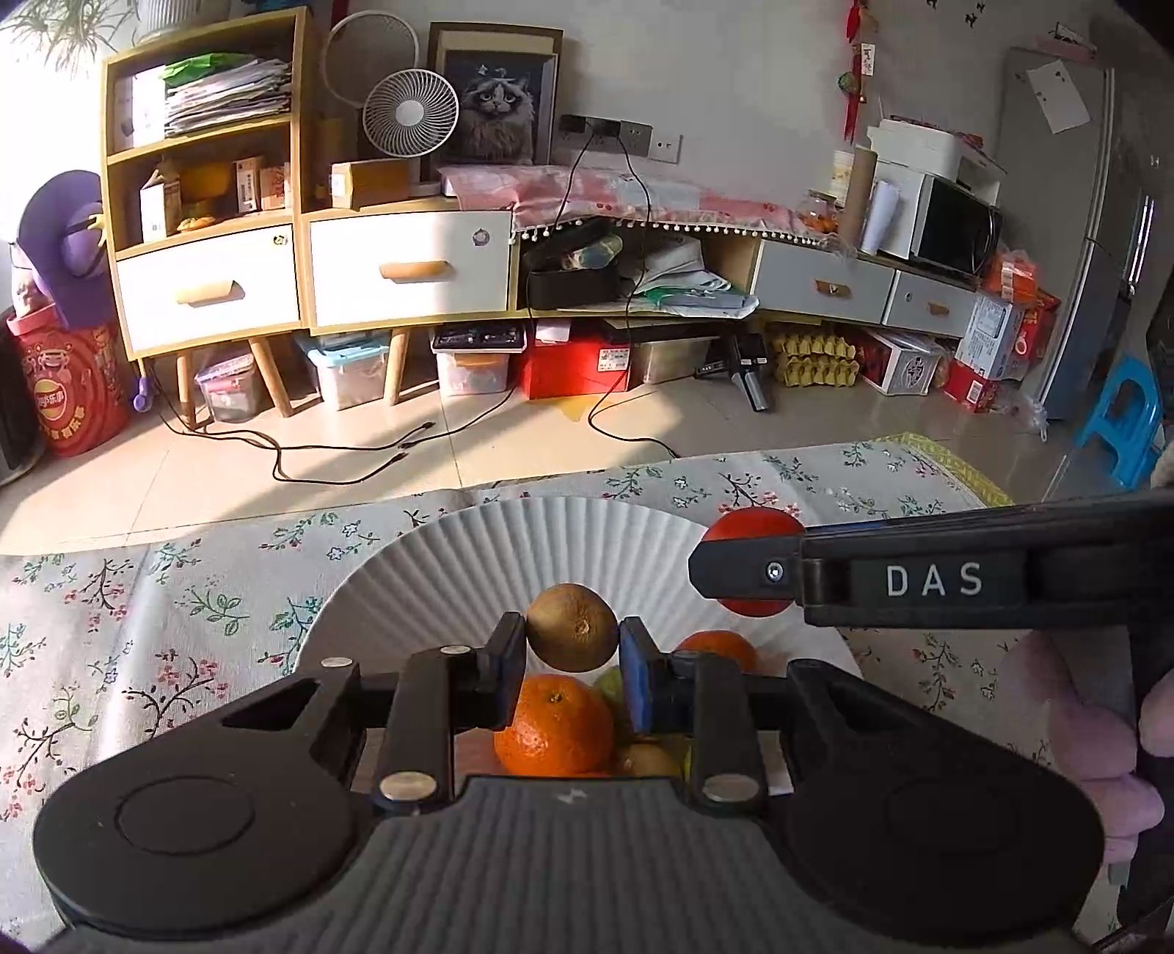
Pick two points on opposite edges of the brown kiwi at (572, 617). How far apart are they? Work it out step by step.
Real span ≈ 2.3 cm
Edge pixels: (572, 583), (572, 671)
Span in pixels = 671 − 583 = 88 px
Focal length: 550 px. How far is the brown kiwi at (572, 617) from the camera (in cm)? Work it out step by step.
Distance = focal length × real span / span in pixels = 550 × 2.3 / 88 = 14.4 cm
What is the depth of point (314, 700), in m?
0.079
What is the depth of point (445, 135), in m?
0.826
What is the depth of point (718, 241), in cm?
108.7
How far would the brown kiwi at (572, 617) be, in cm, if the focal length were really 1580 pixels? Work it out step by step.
Distance = focal length × real span / span in pixels = 1580 × 2.3 / 88 = 41.3 cm
